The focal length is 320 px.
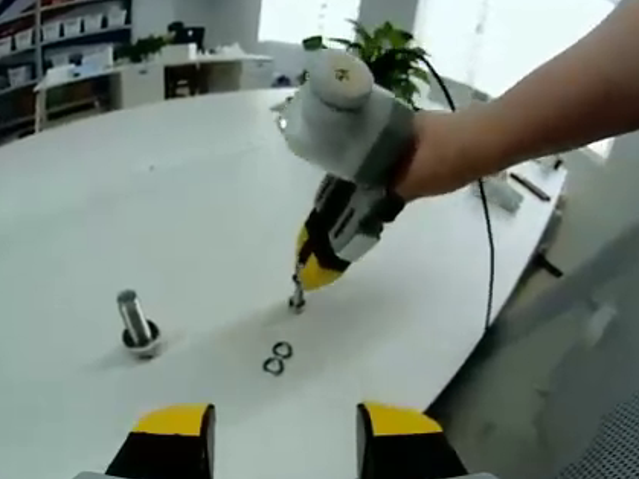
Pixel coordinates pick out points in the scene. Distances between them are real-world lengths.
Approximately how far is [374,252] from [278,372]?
0.754ft

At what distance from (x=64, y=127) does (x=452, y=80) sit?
258.4cm

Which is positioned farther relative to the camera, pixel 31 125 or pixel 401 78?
pixel 31 125

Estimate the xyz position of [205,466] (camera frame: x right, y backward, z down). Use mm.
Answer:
(-30, -68, 62)

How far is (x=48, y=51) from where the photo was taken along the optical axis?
108.95 inches

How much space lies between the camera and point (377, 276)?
40.1cm

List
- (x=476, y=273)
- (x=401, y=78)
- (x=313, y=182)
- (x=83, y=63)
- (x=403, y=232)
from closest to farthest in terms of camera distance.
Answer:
(x=476, y=273) → (x=403, y=232) → (x=313, y=182) → (x=401, y=78) → (x=83, y=63)

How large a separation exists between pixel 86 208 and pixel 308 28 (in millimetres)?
3582

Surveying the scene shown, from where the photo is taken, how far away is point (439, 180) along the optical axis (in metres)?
0.214

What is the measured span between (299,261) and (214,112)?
0.811 m

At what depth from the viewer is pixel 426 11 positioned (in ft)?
7.027

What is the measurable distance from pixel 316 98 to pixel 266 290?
0.232 m

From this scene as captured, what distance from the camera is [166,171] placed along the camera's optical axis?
1.807 ft

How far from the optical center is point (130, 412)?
20.5 cm

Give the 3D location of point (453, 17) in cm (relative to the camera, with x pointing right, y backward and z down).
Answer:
(115.0, -201.4, -180.9)

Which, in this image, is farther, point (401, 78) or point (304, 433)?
point (401, 78)

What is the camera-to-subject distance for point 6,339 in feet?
0.691

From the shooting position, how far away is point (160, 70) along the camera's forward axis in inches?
91.59

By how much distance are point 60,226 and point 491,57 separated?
2.749 meters

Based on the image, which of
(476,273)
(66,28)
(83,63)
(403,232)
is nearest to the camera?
(476,273)

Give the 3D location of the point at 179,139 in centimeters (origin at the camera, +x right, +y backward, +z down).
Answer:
(-33.2, -70.3, -24.8)

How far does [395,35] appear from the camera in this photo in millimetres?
843
